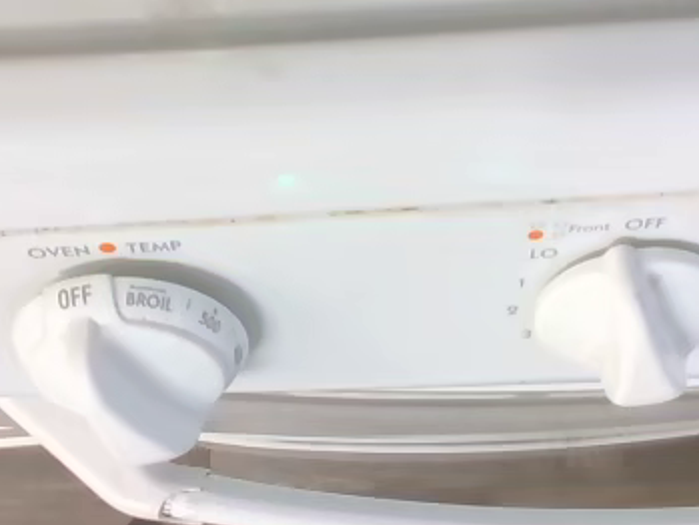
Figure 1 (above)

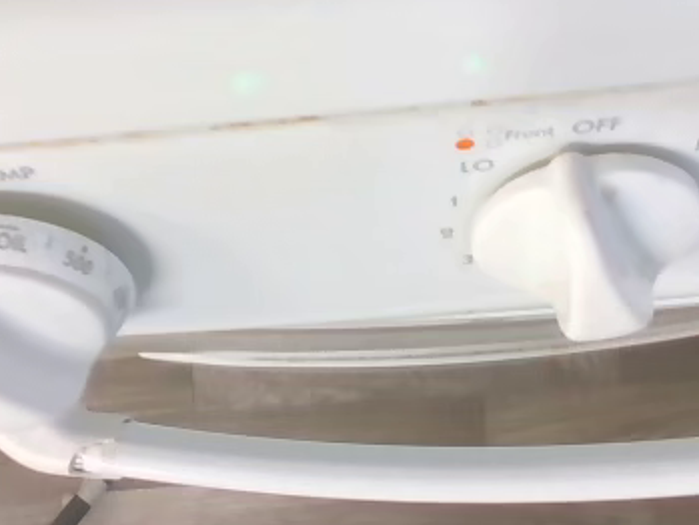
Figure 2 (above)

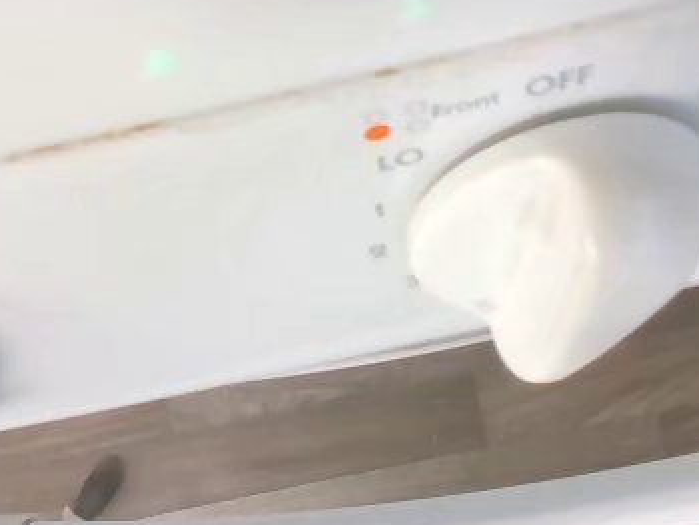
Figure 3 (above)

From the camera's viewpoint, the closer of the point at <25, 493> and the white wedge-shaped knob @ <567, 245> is the white wedge-shaped knob @ <567, 245>.
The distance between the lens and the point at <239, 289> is 0.203 m.
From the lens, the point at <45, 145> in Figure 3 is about 0.159 m away.
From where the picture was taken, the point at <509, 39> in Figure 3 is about 0.158 m away.
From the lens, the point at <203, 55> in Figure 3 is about 0.150 m away.
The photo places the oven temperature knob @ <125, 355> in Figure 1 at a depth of 0.296 m.
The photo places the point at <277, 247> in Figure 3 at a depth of 0.193 m.
